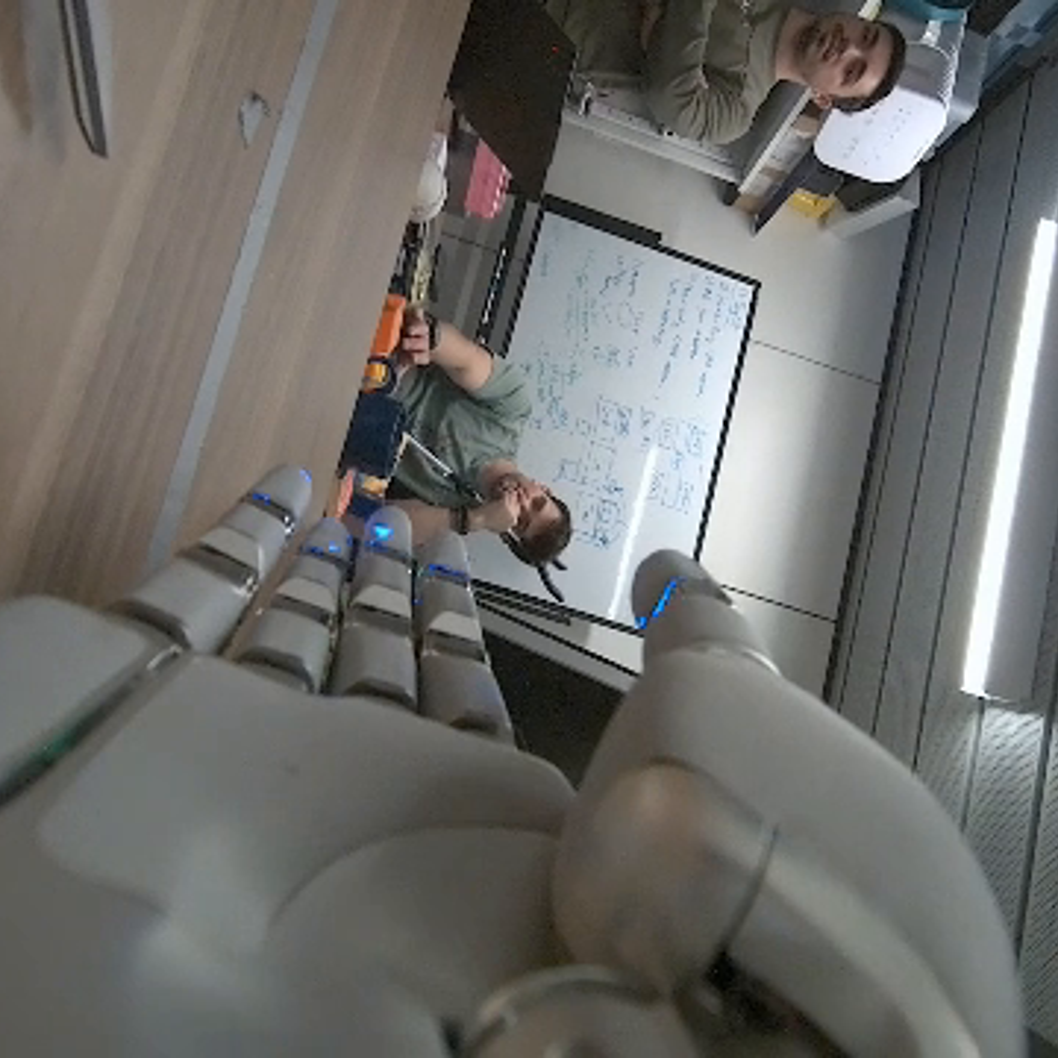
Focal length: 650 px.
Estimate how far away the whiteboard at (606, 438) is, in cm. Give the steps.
Real size: about 119.6 cm
Edge pixels: (568, 602), (651, 248)
Apparent size = sqrt((651 - 568)^2 + (602 - 248)^2) = 364 px
Depth = focal length * real size / apparent size = 650 * 119.6 / 364 = 213.6 cm
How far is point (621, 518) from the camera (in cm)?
216.4
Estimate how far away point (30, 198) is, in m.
0.144
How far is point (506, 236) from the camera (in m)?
2.250
